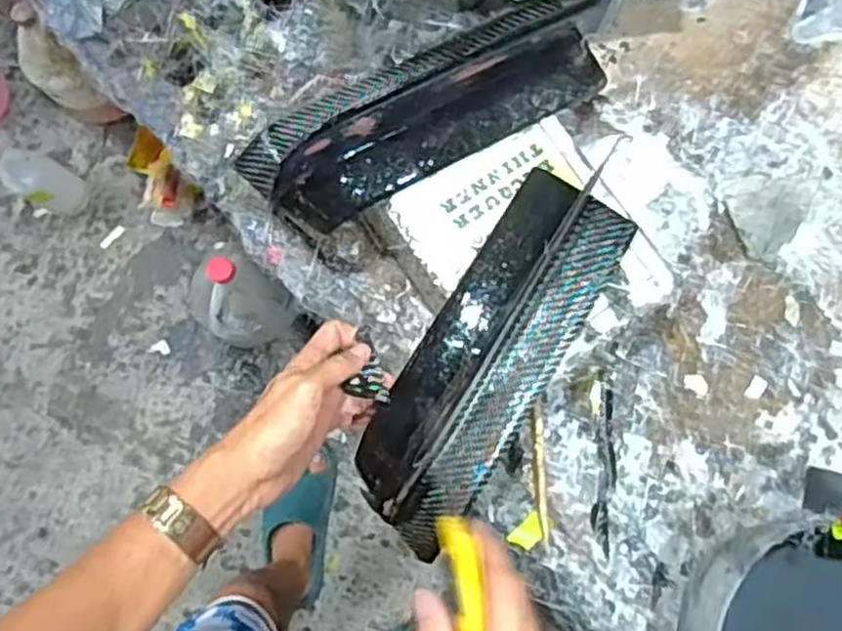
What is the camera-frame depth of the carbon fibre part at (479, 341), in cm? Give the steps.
Edges: (595, 177), (380, 516)
Real size across the line of sight ≈ 28.7 cm
Apparent size = √((595 − 380)² + (516 − 177)²) = 401 px
Focal length ≈ 760 px
Depth = focal length × real size / apparent size = 760 × 28.7 / 401 = 54.4 cm
